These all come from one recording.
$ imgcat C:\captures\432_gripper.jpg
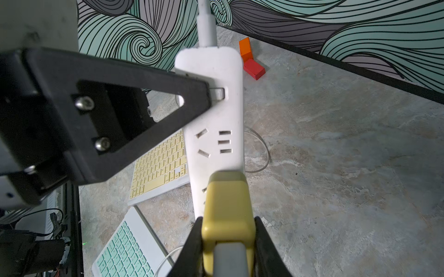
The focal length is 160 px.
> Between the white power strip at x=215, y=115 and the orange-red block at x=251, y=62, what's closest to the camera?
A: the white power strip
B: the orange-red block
A: the white power strip
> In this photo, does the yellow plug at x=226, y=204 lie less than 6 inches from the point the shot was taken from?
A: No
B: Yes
B: Yes
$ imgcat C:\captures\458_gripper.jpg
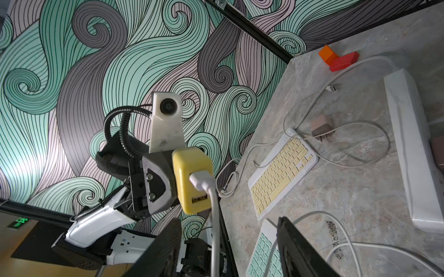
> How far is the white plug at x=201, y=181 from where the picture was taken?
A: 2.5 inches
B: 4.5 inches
B: 4.5 inches
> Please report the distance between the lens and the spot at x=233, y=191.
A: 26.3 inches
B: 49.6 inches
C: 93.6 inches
A: 26.3 inches
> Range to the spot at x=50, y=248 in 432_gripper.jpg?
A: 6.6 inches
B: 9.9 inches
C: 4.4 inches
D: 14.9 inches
D: 14.9 inches
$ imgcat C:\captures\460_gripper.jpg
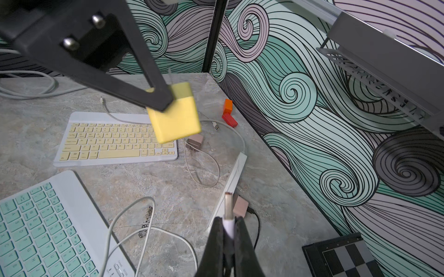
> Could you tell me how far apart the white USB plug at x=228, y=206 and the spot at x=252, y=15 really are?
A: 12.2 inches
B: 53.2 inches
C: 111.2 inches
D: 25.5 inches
D: 25.5 inches
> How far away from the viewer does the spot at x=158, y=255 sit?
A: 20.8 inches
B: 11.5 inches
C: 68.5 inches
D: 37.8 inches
B: 11.5 inches
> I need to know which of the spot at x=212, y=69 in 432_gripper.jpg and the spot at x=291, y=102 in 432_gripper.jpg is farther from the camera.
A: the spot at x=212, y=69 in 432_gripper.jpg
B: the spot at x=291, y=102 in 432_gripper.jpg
B: the spot at x=291, y=102 in 432_gripper.jpg
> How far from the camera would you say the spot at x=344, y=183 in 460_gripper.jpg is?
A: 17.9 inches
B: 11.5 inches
A: 17.9 inches
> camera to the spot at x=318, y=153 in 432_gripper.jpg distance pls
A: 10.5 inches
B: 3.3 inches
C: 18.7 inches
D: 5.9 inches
A: 10.5 inches
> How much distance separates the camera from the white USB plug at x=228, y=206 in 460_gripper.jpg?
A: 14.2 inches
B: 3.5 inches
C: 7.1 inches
B: 3.5 inches
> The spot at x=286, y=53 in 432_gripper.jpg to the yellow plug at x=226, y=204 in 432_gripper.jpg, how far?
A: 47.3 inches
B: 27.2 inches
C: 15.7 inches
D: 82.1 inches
C: 15.7 inches
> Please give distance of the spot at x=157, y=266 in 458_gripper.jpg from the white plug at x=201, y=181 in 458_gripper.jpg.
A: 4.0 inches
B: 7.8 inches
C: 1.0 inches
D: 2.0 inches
D: 2.0 inches
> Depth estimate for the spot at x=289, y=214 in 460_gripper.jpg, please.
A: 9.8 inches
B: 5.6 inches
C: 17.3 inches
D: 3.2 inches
C: 17.3 inches
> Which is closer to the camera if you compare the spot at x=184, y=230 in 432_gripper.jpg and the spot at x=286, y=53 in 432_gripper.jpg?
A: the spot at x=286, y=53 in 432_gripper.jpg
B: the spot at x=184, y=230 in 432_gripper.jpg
B: the spot at x=184, y=230 in 432_gripper.jpg
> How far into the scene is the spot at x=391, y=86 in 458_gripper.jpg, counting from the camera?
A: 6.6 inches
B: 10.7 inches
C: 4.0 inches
B: 10.7 inches
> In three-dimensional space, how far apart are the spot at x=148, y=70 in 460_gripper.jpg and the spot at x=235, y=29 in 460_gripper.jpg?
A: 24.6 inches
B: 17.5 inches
A: 24.6 inches
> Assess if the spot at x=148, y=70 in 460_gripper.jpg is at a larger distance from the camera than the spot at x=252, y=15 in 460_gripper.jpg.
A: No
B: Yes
A: No
